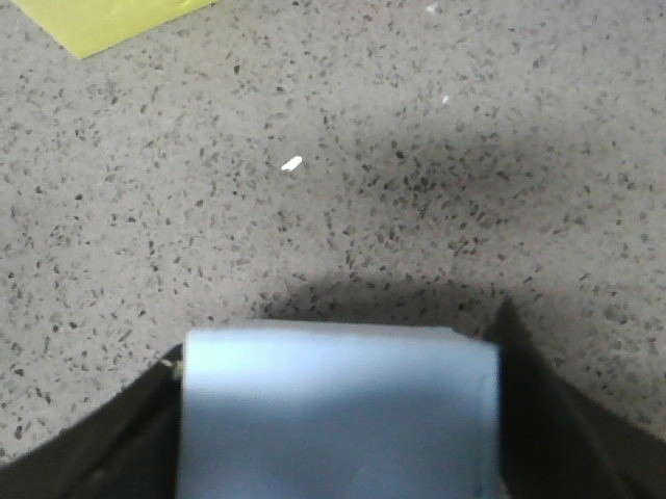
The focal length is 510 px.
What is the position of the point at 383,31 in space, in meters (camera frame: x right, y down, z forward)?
(0.018, -0.067, 0.168)

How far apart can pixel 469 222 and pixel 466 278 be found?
0.67 inches

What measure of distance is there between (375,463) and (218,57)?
135mm

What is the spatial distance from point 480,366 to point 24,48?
0.580ft

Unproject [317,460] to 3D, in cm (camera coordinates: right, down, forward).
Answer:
(-0.2, 3.9, 9.0)

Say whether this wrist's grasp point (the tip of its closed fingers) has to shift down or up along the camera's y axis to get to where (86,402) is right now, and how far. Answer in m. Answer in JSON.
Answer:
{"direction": "down", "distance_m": 0.018}

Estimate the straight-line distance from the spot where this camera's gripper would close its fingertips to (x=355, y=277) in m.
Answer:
0.04

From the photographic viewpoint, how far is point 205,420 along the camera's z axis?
0.298 feet

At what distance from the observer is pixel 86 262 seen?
0.535 ft

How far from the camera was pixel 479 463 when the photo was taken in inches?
3.55

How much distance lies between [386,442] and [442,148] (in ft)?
0.32

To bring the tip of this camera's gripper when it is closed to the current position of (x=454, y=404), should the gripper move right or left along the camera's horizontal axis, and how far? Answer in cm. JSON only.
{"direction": "right", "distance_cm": 1.9}

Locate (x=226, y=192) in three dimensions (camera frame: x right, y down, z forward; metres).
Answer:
(-0.033, -0.014, 0.163)

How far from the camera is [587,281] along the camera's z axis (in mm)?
153

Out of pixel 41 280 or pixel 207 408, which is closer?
pixel 207 408

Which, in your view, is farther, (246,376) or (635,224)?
(635,224)

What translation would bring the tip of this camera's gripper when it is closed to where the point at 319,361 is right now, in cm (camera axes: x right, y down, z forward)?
(-0.5, -0.9, -2.2)

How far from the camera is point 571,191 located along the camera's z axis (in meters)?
0.16

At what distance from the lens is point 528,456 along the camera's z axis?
85 millimetres

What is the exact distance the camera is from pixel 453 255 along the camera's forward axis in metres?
0.16

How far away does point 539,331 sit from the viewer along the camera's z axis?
0.15 m

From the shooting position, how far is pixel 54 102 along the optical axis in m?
0.17

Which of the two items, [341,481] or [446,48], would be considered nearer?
[341,481]

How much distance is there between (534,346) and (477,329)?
1.7 centimetres

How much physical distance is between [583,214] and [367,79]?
7.9 cm
